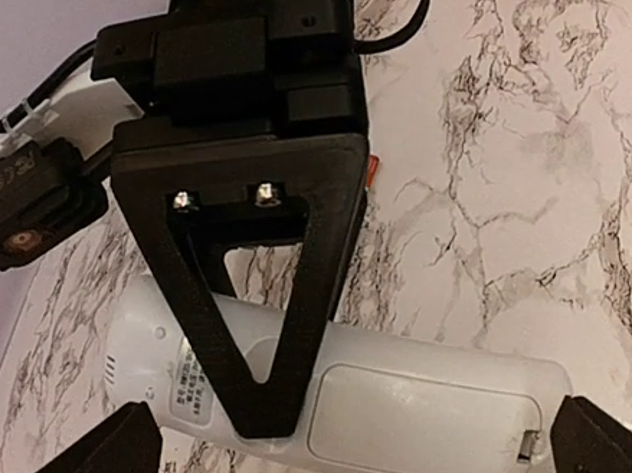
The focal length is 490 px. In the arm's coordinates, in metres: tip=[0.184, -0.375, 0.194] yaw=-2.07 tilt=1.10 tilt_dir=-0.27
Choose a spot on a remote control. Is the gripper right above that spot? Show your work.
Remote control: at (370, 410)
Where the gripper would land: (401, 444)
Error right in the image ≈ -0.006 m
Error up in the image ≈ 0.009 m
Image right, in the arm's axes = (cos(yaw), sin(yaw)) = (cos(-2.07), sin(-2.07)) = (-0.479, -0.878)
Image up, in the arm's axes = (-sin(yaw), cos(yaw)) = (0.878, -0.479)
Move = error right * image right + error up * image up = -0.006 * (-0.479, -0.878) + 0.009 * (0.878, -0.479) = (0.011, 0.001) m
Target = tip + move = (0.184, -0.375) + (0.011, 0.001) = (0.195, -0.374) m
Distance to move = sqrt(0.011^2 + 0.001^2) = 0.011 m
Lined up (within 0.02 m)? 0.011 < 0.02, so yes
